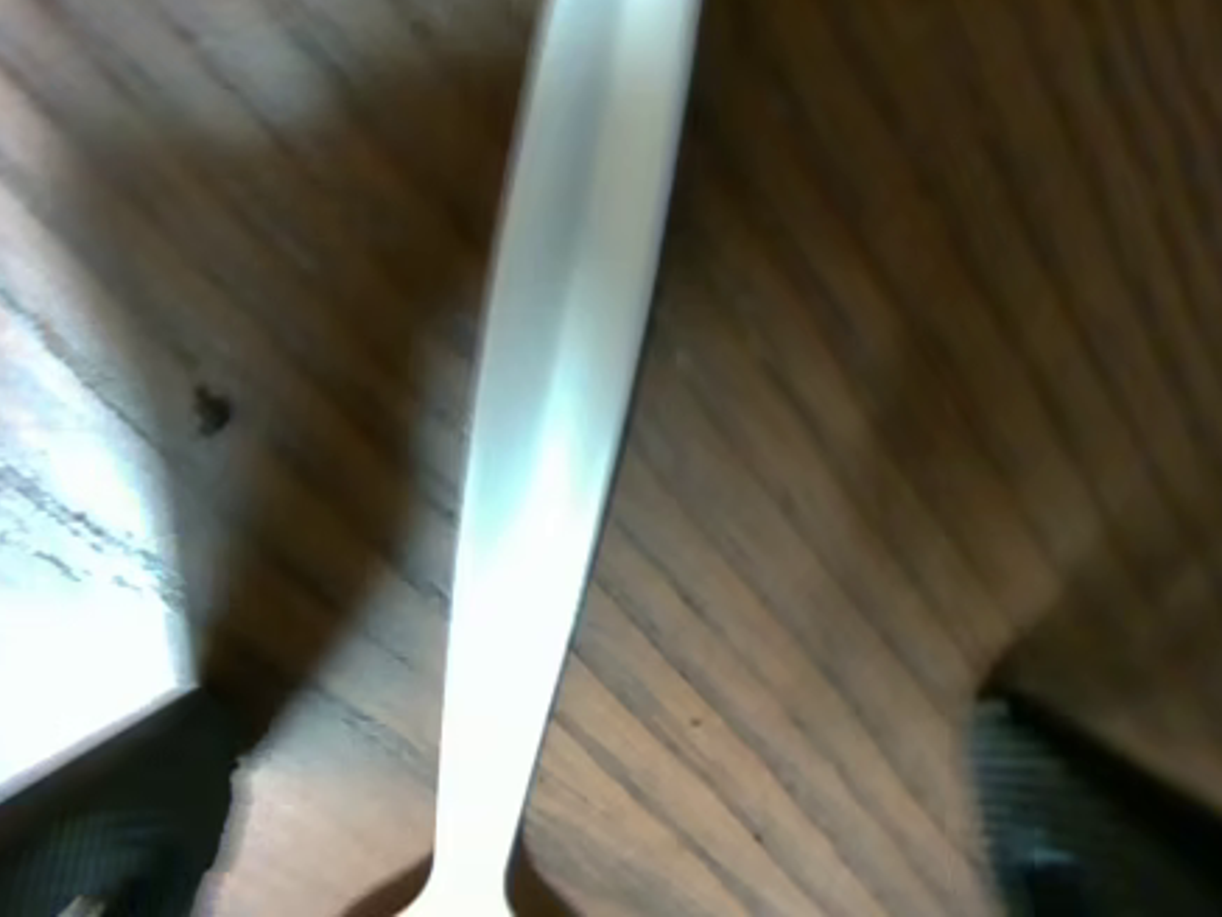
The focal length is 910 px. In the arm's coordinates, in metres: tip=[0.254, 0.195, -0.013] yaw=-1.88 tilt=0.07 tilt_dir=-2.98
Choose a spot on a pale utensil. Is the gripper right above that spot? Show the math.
Pale utensil: pixel (583, 205)
Going straight down, the gripper lands at: (586, 725)
Error right in the image ≈ -0.001 m
Error up in the image ≈ 0.058 m
Image right, in the arm's axes = (cos(yaw), sin(yaw)) = (cos(-1.88), sin(-1.88)) = (-0.304, -0.953)
Image up, in the arm's axes = (-sin(yaw), cos(yaw)) = (0.953, -0.304)
Move = error right * image right + error up * image up = -0.001 * (-0.304, -0.953) + 0.058 * (0.953, -0.304) = (0.056, -0.017) m
Target = tip + move = (0.254, 0.195) + (0.056, -0.017) = (0.310, 0.178) m
Distance to move = sqrt(0.056^2 + (-0.017)^2) = 0.059 m
Lined up (within 0.02 m)? 0.059 >= 0.02, so no
